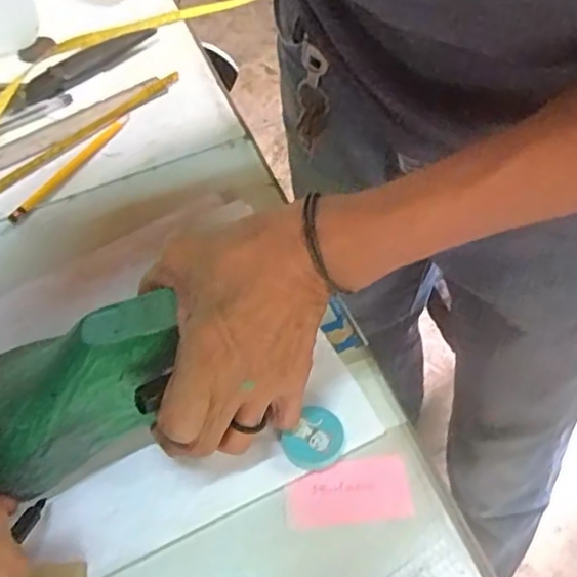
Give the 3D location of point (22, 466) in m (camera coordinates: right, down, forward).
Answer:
(-0.153, 0.102, 0.355)

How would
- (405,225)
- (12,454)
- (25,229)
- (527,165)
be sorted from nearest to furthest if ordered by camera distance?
(527,165)
(405,225)
(12,454)
(25,229)

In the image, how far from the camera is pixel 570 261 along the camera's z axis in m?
0.435

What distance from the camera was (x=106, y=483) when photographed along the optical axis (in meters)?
0.389

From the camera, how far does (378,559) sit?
36.1 centimetres

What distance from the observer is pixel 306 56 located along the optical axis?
44.7cm

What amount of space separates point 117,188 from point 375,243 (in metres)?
0.301

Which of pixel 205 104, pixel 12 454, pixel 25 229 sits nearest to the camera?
pixel 12 454

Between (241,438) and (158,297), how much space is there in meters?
0.094

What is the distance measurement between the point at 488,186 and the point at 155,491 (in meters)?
0.261

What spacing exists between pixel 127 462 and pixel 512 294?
29.3cm

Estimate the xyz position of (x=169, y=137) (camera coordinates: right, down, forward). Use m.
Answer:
(-0.105, -0.133, 0.566)

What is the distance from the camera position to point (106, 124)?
0.577 m

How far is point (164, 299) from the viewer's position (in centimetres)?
35.1

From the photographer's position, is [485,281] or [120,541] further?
[485,281]

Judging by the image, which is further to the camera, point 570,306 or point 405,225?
point 570,306

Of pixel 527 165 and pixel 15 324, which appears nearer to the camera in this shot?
pixel 527 165

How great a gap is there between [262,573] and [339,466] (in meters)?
0.078

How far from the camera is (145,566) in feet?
1.196

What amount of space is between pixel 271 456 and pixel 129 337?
0.120 meters

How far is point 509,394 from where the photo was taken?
532 millimetres

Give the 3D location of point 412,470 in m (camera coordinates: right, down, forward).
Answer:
(0.076, 0.112, 0.389)

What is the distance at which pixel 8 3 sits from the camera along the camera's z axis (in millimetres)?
642
